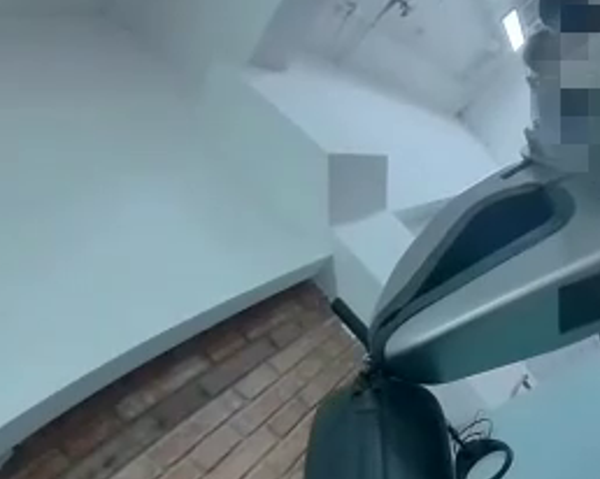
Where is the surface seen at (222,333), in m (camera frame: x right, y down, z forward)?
(-0.205, 0.231, 0.897)

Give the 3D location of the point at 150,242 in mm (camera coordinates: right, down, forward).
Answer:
(-346, -4, 842)

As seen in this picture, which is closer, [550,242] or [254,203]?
[550,242]

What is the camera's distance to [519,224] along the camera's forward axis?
0.129 m

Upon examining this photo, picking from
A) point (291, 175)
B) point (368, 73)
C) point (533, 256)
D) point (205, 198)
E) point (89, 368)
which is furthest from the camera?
point (368, 73)

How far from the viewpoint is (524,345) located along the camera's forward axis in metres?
0.086

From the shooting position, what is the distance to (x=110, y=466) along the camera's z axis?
0.555 meters

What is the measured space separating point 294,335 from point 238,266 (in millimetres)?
263

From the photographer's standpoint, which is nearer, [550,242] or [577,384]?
[550,242]

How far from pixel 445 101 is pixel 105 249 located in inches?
162.24

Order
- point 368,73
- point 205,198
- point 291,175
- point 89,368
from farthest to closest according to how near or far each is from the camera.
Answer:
point 368,73 → point 291,175 → point 205,198 → point 89,368

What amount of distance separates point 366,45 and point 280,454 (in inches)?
114.79

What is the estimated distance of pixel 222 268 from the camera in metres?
0.885

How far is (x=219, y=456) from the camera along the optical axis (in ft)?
2.141

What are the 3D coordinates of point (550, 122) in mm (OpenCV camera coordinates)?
(92, -53, 121)

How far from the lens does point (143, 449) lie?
60.4cm

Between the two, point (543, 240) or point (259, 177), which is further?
point (259, 177)

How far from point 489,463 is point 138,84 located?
1676 millimetres

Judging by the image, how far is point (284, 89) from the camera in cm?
137.9

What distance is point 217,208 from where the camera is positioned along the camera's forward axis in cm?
105.1

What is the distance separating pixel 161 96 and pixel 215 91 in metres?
0.196

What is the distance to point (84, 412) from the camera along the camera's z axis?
61.1cm

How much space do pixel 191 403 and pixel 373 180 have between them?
98.9cm
